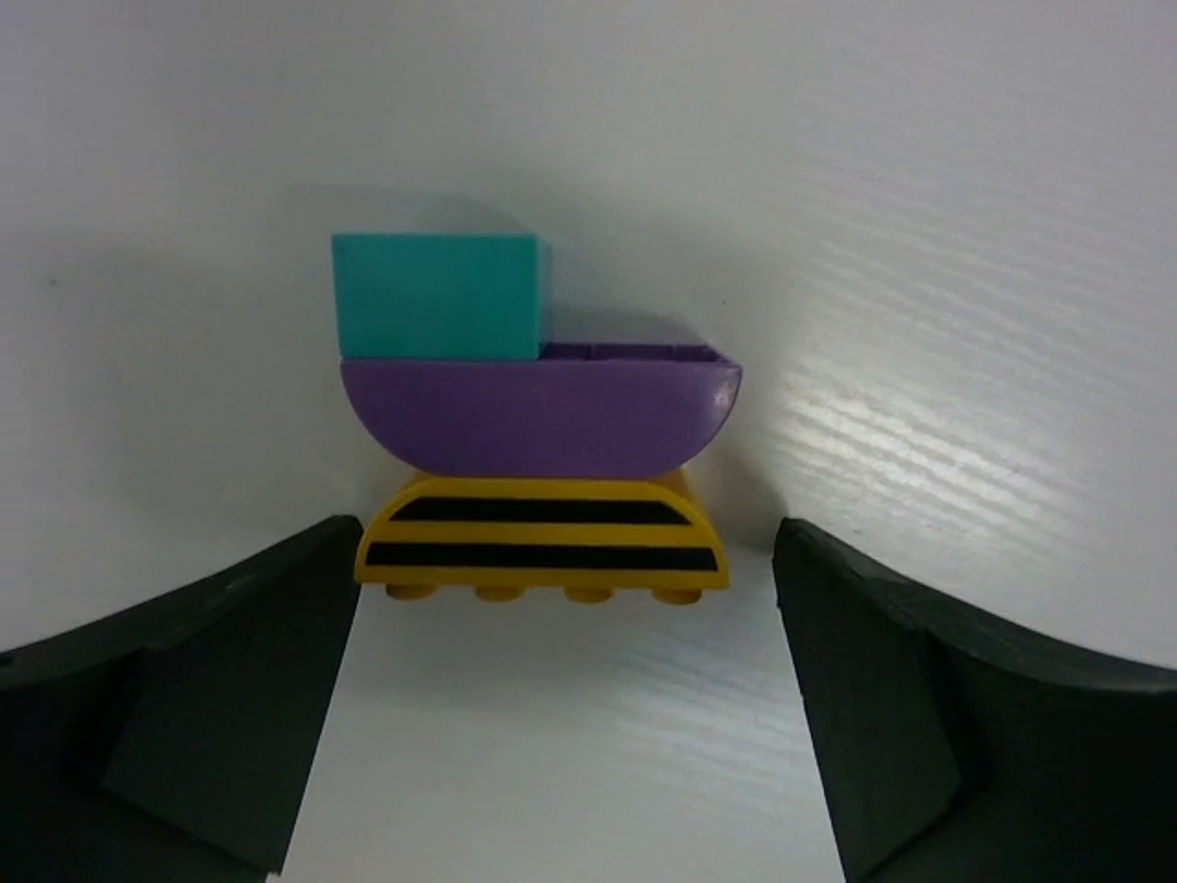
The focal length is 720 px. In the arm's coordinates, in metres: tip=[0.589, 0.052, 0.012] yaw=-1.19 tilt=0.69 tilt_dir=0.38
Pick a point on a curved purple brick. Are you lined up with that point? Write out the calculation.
Curved purple brick: at (591, 409)
Going straight down, the gripper lands at: (565, 530)
Gap right in the image ≈ 0.006 m
Gap up in the image ≈ 0.029 m
Image right, in the arm's axes = (cos(yaw), sin(yaw)) = (cos(-1.19), sin(-1.19)) = (0.372, -0.928)
Image up, in the arm's axes = (-sin(yaw), cos(yaw)) = (0.928, 0.372)
Move = gap right * image right + gap up * image up = 0.006 * (0.372, -0.928) + 0.029 * (0.928, 0.372) = (0.029, 0.005) m
Target = tip + move = (0.589, 0.052) + (0.029, 0.005) = (0.618, 0.057) m
Length of the move = sqrt(0.029^2 + 0.005^2) = 0.029 m
Lined up (within 0.02 m)? 0.029 >= 0.02, so no
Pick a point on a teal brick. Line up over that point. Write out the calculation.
Teal brick: at (418, 295)
Going straight down, the gripper lands at: (565, 530)
Gap right in the image ≈ -0.020 m
Gap up in the image ≈ 0.047 m
Image right, in the arm's axes = (cos(yaw), sin(yaw)) = (cos(-1.19), sin(-1.19)) = (0.372, -0.928)
Image up, in the arm's axes = (-sin(yaw), cos(yaw)) = (0.928, 0.372)
Move = gap right * image right + gap up * image up = -0.020 * (0.372, -0.928) + 0.047 * (0.928, 0.372) = (0.036, 0.036) m
Target = tip + move = (0.589, 0.052) + (0.036, 0.036) = (0.625, 0.088) m
Length of the move = sqrt(0.036^2 + 0.036^2) = 0.051 m
Lined up before moving (within 0.02 m)? 0.051 >= 0.02, so no
